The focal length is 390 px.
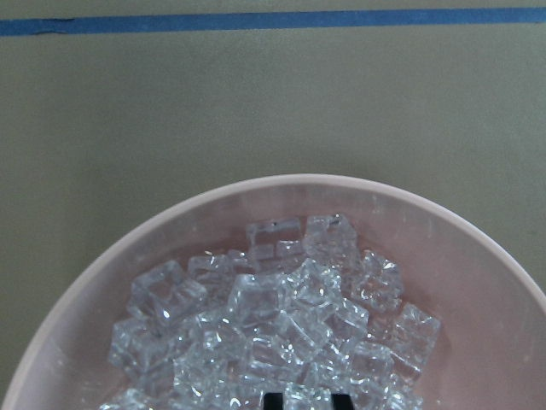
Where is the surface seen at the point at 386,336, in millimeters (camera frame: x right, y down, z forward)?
(54, 64, 191)

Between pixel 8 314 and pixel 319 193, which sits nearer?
pixel 319 193

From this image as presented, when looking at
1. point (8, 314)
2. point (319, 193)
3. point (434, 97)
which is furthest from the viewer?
point (434, 97)

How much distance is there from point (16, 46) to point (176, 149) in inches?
4.36

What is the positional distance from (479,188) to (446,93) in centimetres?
6.3

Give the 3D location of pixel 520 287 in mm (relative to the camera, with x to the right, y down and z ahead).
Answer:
(88, 30, 140)

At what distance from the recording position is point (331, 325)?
0.181 metres

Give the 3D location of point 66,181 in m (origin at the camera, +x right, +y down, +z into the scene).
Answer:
(-0.119, -0.013, 0.226)

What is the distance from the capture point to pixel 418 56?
0.812ft

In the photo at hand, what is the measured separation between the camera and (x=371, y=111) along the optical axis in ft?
0.796

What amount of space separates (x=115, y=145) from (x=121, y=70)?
4.5 centimetres

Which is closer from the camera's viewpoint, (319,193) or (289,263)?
(319,193)

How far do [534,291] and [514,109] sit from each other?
0.515 feet

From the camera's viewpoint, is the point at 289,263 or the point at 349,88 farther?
the point at 349,88

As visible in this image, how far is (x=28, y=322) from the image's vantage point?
8.61 inches

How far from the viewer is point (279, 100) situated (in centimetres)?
23.9

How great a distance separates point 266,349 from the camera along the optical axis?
176 mm

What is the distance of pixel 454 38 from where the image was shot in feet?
0.822

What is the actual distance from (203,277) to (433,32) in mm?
208

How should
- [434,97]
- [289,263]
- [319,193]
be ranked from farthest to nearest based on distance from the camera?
1. [434,97]
2. [289,263]
3. [319,193]

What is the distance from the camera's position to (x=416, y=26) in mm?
249

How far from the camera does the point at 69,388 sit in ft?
0.486

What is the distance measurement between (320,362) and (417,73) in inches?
7.13
